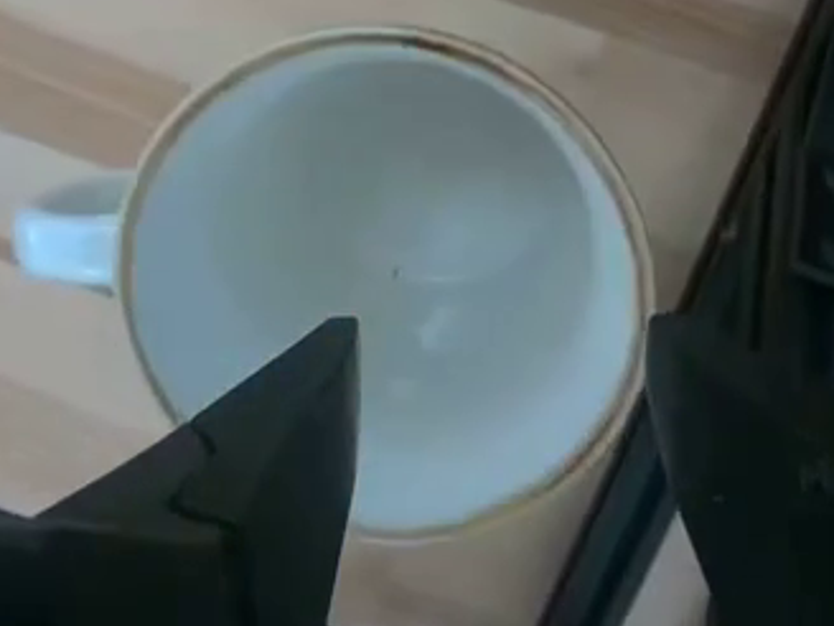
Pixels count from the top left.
(1) Moving left or right — which one takes the gripper away from the cream-white mug near <390, 273>?
Solution: right
(2) Looking across the image horizontally, which side of the gripper fingers is the black metal frame rail near <804, 225> on?
Solution: right
(3) In the direction the gripper is pointing, would moving 0.04 m take the fingertips beyond the black metal frame rail near <804, 225>?
Solution: no
